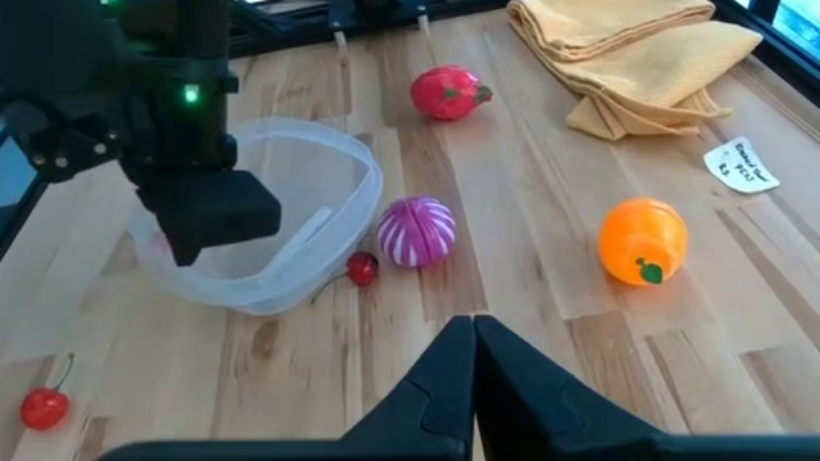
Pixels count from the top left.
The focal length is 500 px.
I'm curious, is the orange fruit seen at x=643, y=241 wider than 10cm?
no

Which horizontal direction in the frame leads the orange fruit seen at x=643, y=241 to the tupperware?
left

what move in the camera's directions, left/right, up/down and forward/back, gets the tupperware seen at x=332, y=181 to where the magenta striped fruit seen at x=416, y=230 is? No need to be exact.
right: 5cm, down: 3cm, forward: 3cm

